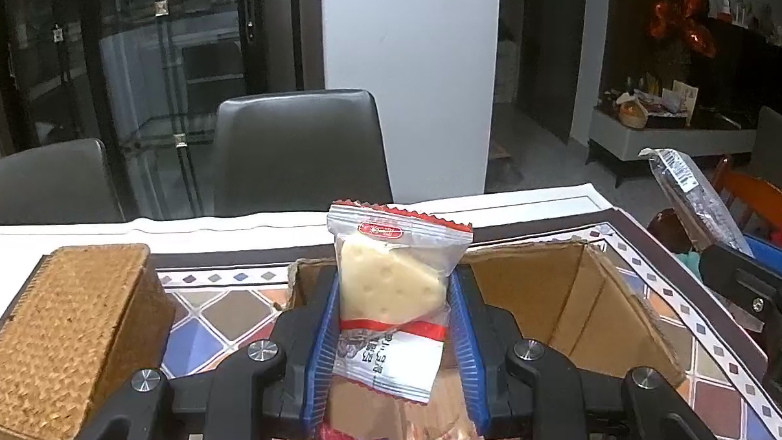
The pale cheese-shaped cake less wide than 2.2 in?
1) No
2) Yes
2)
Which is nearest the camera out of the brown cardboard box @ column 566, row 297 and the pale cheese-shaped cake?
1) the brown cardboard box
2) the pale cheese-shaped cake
2)
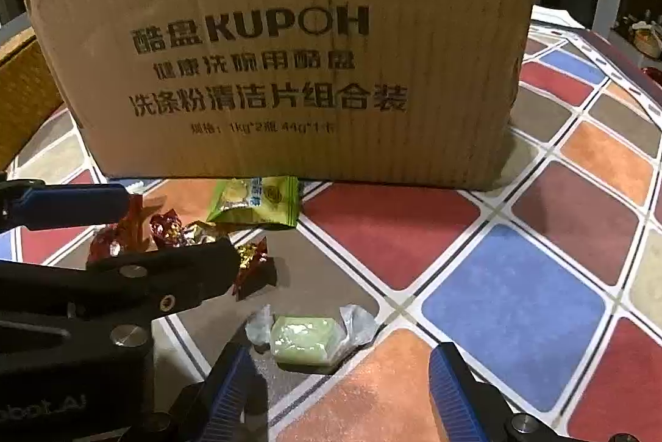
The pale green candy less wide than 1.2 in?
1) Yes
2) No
1)
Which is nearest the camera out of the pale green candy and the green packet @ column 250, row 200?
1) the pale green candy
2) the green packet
1)
